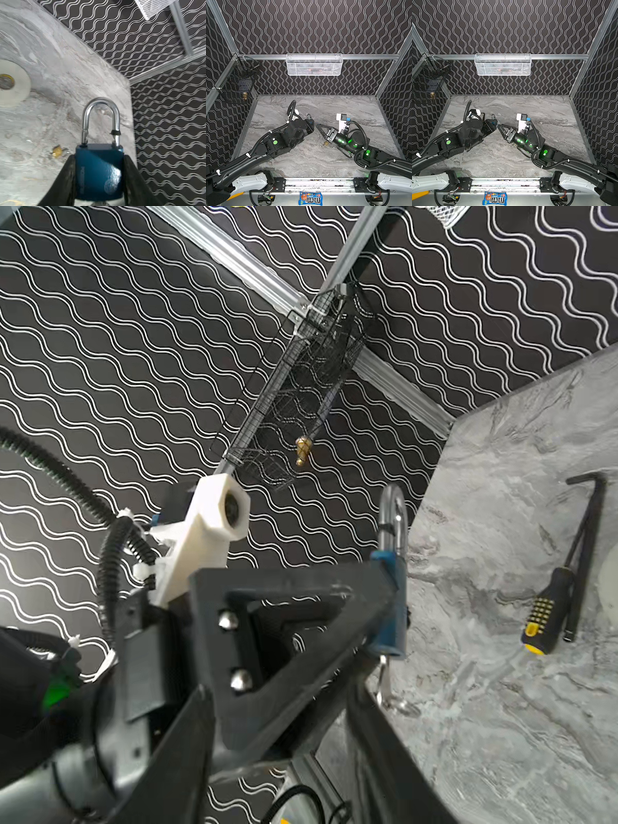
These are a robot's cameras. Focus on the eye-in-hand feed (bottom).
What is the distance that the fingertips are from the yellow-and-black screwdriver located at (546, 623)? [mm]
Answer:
The gap is 389 mm.
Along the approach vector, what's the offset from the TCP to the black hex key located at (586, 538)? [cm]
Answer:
About 26.3 cm.
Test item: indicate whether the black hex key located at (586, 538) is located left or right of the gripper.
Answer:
That's right.
